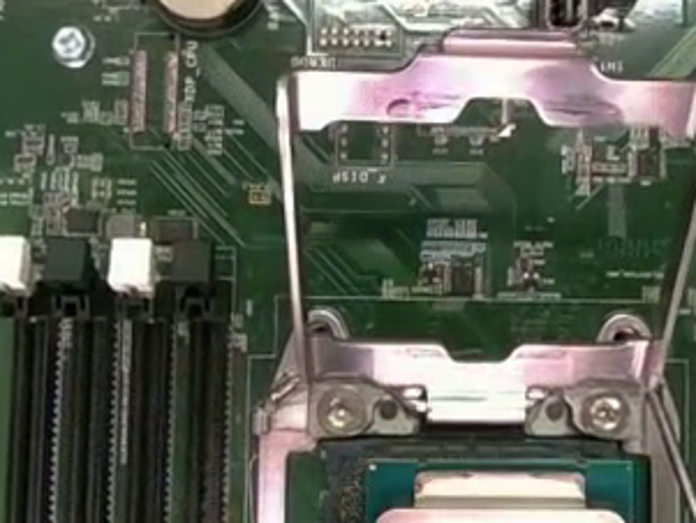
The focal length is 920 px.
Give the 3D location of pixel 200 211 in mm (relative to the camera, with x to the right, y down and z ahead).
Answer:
(-27, -9, 171)

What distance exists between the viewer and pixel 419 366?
163mm

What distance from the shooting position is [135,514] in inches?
6.63

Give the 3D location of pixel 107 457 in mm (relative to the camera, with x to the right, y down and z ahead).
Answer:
(-42, 34, 169)

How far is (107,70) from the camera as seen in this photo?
17.2 centimetres

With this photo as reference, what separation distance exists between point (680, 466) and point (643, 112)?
6.5cm

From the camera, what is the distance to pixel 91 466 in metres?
0.169

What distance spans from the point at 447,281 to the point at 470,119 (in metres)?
0.030

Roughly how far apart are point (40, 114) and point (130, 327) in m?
0.043

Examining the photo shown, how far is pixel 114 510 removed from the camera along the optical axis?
16.9 cm

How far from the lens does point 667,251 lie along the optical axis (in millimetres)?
165

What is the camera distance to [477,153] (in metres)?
0.168

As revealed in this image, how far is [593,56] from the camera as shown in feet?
0.548

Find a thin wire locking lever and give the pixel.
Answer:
(692, 505)

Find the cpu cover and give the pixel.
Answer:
(498, 82)
